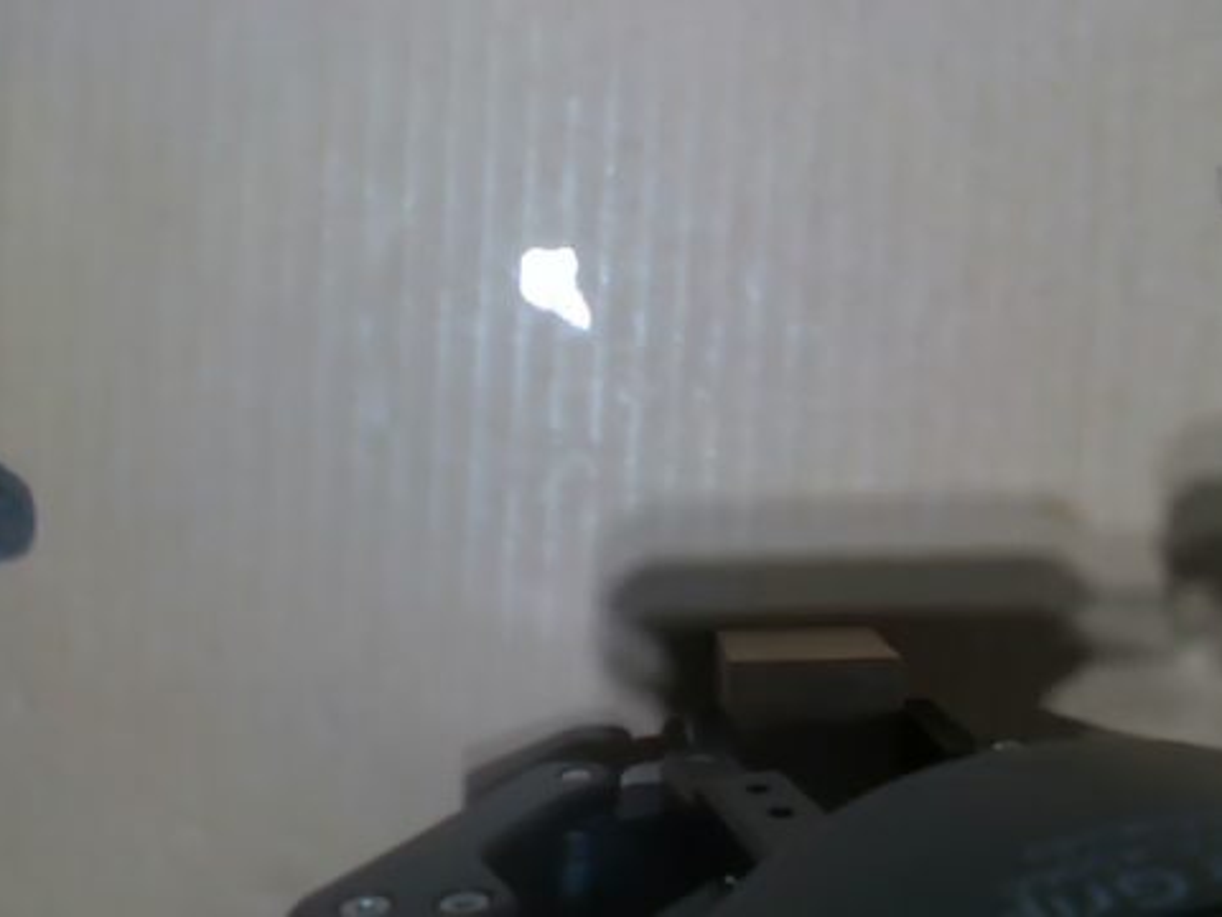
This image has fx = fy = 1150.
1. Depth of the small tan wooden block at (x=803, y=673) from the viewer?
I'd estimate 7.5 inches.
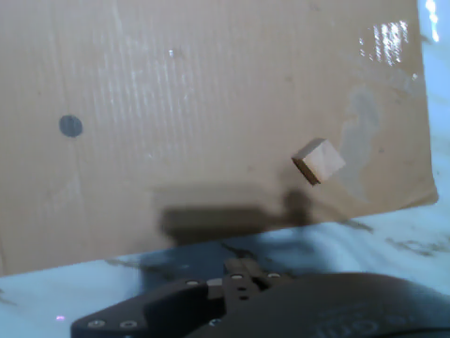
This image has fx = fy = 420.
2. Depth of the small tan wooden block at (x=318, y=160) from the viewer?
I'd estimate 15.2 inches.
